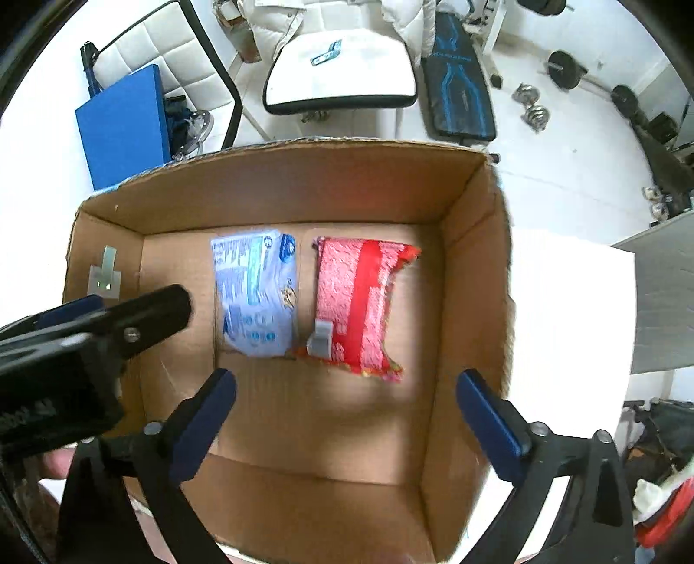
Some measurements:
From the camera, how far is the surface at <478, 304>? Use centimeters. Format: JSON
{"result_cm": 13.6}
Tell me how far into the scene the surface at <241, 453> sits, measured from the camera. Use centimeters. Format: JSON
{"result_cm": 21.4}
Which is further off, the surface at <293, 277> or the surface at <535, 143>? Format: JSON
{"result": "surface at <535, 143>"}
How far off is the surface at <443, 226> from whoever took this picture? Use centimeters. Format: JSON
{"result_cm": 19.3}
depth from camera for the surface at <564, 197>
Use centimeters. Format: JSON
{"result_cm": 85.6}
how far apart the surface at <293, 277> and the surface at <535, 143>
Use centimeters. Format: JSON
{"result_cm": 133.9}
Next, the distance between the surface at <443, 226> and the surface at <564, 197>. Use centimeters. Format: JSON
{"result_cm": 120.3}
